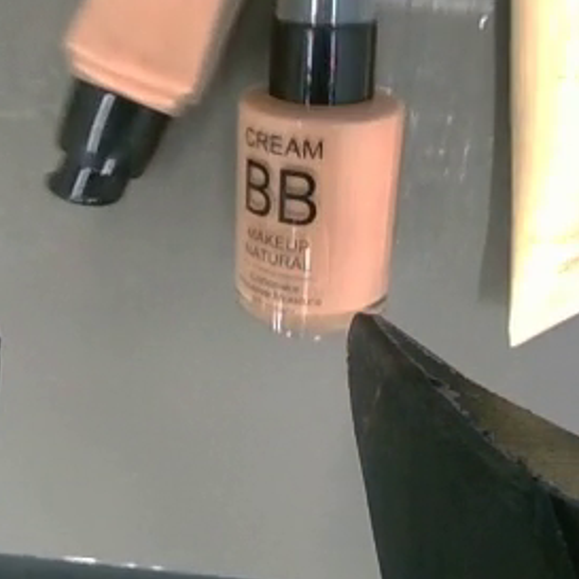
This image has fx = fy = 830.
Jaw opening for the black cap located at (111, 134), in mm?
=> 21 mm
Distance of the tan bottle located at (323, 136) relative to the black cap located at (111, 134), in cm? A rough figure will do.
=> 5 cm
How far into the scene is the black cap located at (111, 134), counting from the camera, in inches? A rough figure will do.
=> 7 in
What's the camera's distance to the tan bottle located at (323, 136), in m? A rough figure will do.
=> 0.17 m
